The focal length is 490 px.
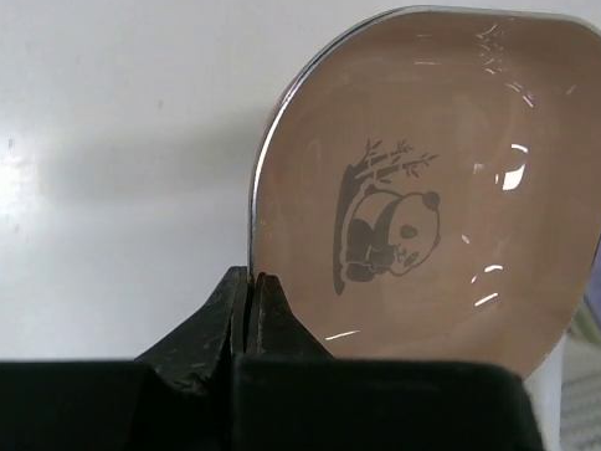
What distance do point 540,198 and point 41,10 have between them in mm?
275

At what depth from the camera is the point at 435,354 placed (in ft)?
0.685

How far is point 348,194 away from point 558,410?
0.250 m

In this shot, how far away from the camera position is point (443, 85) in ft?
0.597

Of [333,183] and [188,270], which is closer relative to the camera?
[333,183]

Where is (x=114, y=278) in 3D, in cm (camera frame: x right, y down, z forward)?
(-11.5, 3.3, 29.6)

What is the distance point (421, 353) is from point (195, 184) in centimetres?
17.8

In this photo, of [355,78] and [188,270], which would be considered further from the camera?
[188,270]

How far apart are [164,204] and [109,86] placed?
7.8cm

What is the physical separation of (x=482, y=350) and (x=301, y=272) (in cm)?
9.1

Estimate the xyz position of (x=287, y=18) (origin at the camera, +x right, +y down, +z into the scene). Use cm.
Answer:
(-0.9, -14.0, 33.0)

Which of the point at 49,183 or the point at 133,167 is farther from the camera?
the point at 133,167

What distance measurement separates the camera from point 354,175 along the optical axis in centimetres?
18.0

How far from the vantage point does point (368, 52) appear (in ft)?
0.539

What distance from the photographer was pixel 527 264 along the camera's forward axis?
21.4cm

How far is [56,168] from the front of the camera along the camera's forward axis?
0.276m

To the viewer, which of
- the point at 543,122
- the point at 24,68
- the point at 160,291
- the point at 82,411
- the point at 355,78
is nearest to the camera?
the point at 82,411

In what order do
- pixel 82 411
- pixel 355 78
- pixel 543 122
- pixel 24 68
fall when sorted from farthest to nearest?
1. pixel 24 68
2. pixel 543 122
3. pixel 355 78
4. pixel 82 411

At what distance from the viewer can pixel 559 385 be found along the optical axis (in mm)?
328

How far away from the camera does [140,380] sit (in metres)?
0.039

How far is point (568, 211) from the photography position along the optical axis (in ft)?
0.679

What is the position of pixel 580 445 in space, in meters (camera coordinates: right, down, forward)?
(0.197, 0.155, 0.351)

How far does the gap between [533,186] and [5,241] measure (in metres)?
0.273
